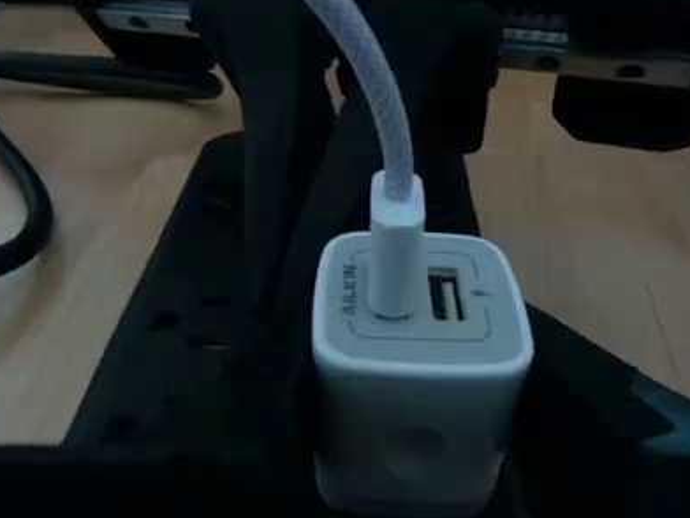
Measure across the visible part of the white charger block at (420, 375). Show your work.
True size ≈ 2.9 cm
Edges: (317, 375), (525, 375)
Size in the image = 525 - 317 = 208 px
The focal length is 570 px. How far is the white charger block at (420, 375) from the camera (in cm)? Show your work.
Depth = focal length · true size / size in the image = 570 · 2.9 / 208 = 7.9 cm
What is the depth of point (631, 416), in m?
0.062
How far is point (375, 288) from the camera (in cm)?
8.5
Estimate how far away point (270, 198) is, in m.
0.120
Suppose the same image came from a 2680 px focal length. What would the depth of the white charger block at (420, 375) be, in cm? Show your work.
Depth = focal length · true size / size in the image = 2680 · 2.9 / 208 = 37.4 cm
